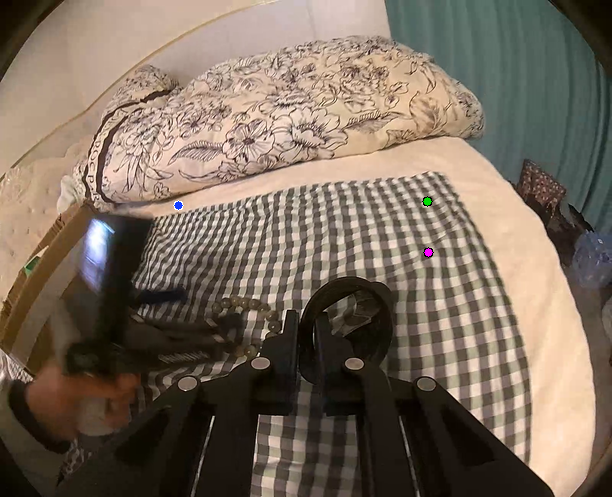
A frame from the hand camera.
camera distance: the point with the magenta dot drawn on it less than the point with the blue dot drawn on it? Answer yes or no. yes
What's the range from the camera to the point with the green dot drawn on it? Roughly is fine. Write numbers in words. eleven inches
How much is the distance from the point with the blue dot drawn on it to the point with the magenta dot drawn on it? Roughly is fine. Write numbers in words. nineteen inches
